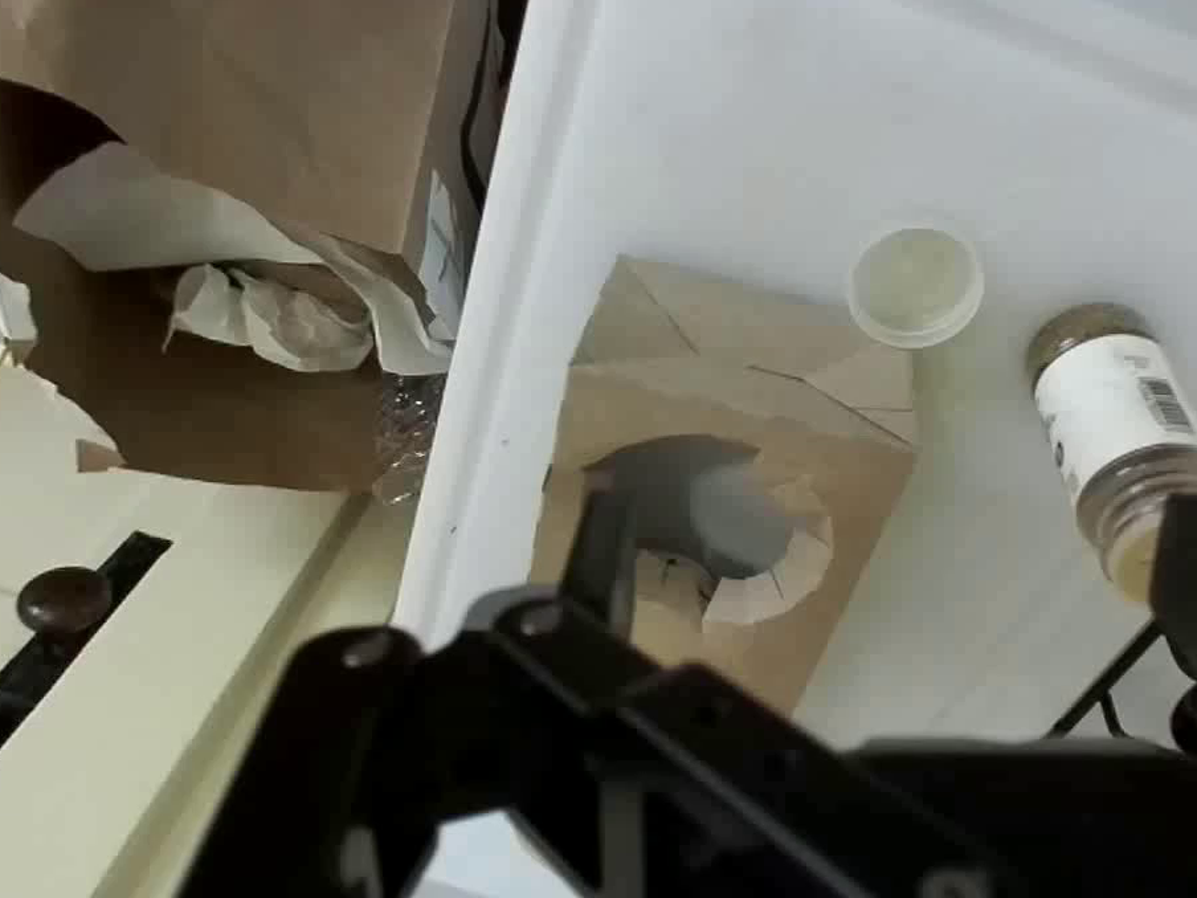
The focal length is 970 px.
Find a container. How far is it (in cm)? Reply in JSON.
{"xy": [1127, 436], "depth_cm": 30.5}
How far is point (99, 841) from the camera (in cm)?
51.0
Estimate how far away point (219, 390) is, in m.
0.66
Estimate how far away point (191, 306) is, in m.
0.59
